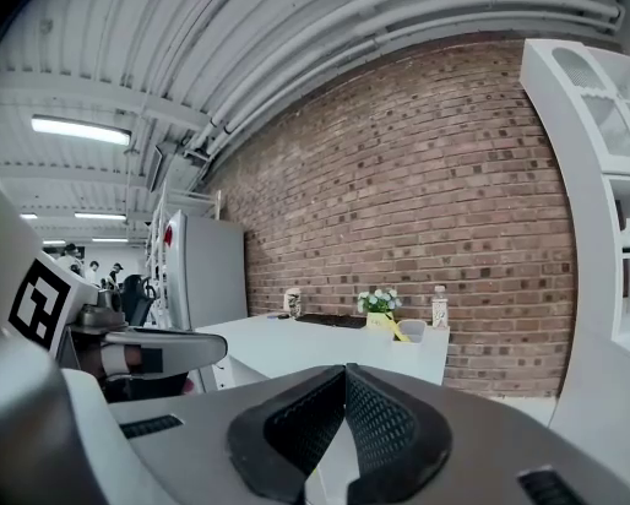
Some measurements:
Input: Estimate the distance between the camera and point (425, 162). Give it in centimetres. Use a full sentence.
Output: From the look of it, point (425, 162) is 75.6cm from the camera.
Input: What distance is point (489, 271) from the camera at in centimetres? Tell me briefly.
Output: From the viewpoint of this photo, point (489, 271) is 55.4cm away.
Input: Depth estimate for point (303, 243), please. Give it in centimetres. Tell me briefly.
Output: Point (303, 243) is at a depth of 122.1cm.
